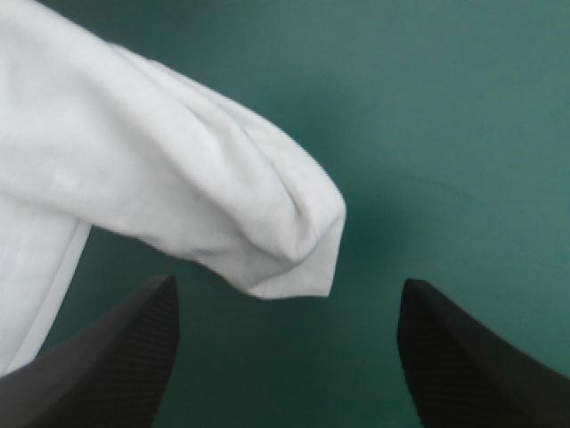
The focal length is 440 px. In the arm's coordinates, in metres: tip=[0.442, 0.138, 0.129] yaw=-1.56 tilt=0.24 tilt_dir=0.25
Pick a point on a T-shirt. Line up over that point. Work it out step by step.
T-shirt: pixel (268, 224)
Where the gripper would land: (292, 271)
Offset right in the image ≈ -0.008 m
Offset up in the image ≈ 0.019 m
Image right, in the arm's axes = (cos(yaw), sin(yaw)) = (cos(-1.56), sin(-1.56)) = (0.011, -1.000)
Image up, in the arm's axes = (-sin(yaw), cos(yaw)) = (1.000, 0.011)
Move = offset right × image right + offset up × image up = -0.008 × (0.011, -1.000) + 0.019 × (1.000, 0.011) = (0.019, 0.008) m
New position = tip + move = (0.442, 0.138) + (0.019, 0.008) = (0.461, 0.146) m
Distance to move = √(0.019² + 0.008²) = 0.021 m
Lined up to begin with (within 0.02 m)? 0.021 ≥ 0.02, so no
